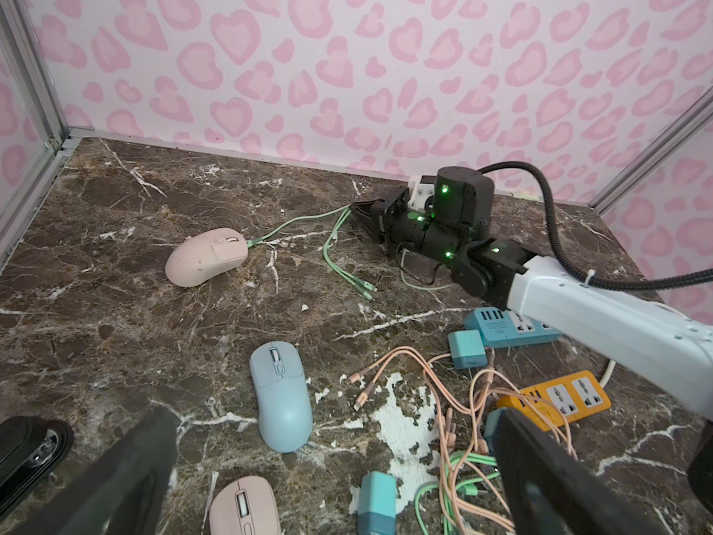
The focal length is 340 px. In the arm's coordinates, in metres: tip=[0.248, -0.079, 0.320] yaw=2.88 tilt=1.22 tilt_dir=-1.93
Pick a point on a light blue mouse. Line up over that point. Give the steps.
Light blue mouse: at (283, 404)
Spot straight below the gripper: (253, 516)
Error right in the picture ≈ 0.017 m
Error up in the picture ≈ 0.087 m
Picture right, in the arm's axes = (cos(yaw), sin(yaw)) = (cos(2.88), sin(2.88)) = (-0.966, 0.259)
Picture up, in the arm's axes = (-sin(yaw), cos(yaw)) = (-0.259, -0.966)
Move = error right · picture right + error up · picture up = 0.017 · (-0.966, 0.259) + 0.087 · (-0.259, -0.966) = (-0.039, -0.080) m
Target = tip + move = (0.248, -0.079) + (-0.039, -0.080) = (0.209, -0.159) m
Distance to move = √((-0.039)² + (-0.080)²) = 0.089 m
Lined up before the move (within 0.02 m)? 0.089 ≥ 0.02, so no
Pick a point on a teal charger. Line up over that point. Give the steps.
Teal charger: at (377, 494)
Spot straight below the gripper: (253, 516)
Error right in the picture ≈ 0.113 m
Error up in the picture ≈ 0.017 m
Picture right, in the arm's axes = (cos(yaw), sin(yaw)) = (cos(2.88), sin(2.88)) = (-0.966, 0.259)
Picture up, in the arm's axes = (-sin(yaw), cos(yaw)) = (-0.259, -0.966)
Move = error right · picture right + error up · picture up = 0.113 · (-0.966, 0.259) + 0.017 · (-0.259, -0.966) = (-0.114, 0.013) m
Target = tip + move = (0.248, -0.079) + (-0.114, 0.013) = (0.134, -0.066) m
Distance to move = √((-0.114)² + 0.013²) = 0.115 m
Lined up before the move (within 0.02 m)? 0.115 ≥ 0.02, so no
